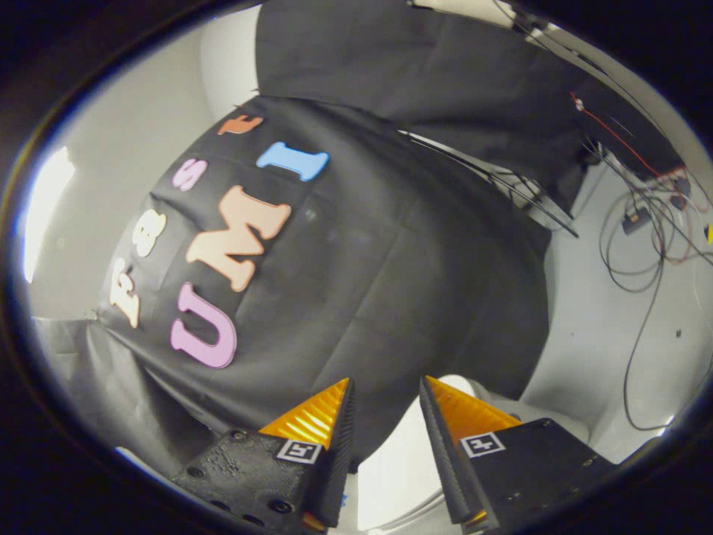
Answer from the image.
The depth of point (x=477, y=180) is 31.3 in.
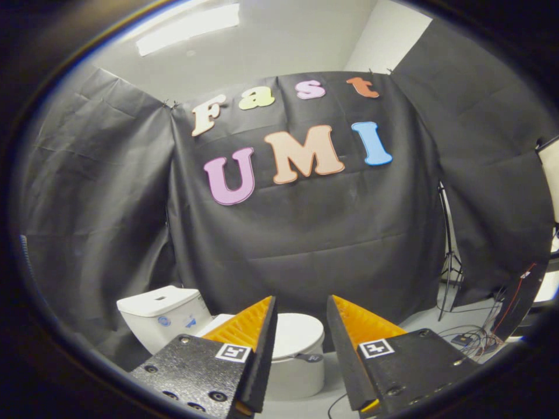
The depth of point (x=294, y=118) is 34.9 in.
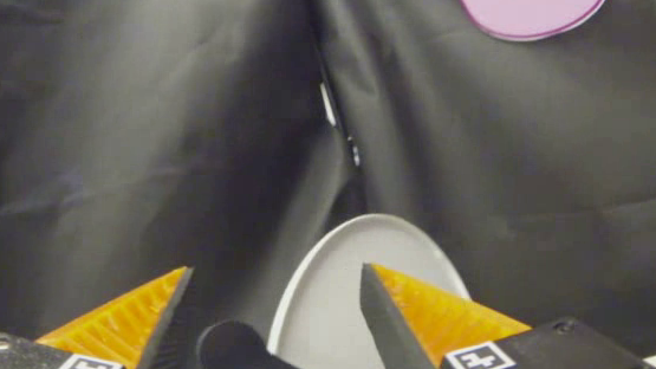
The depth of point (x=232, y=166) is 20.7 in.
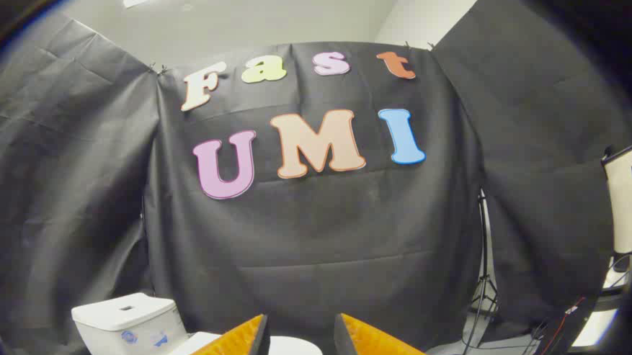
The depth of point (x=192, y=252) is 31.6 in.
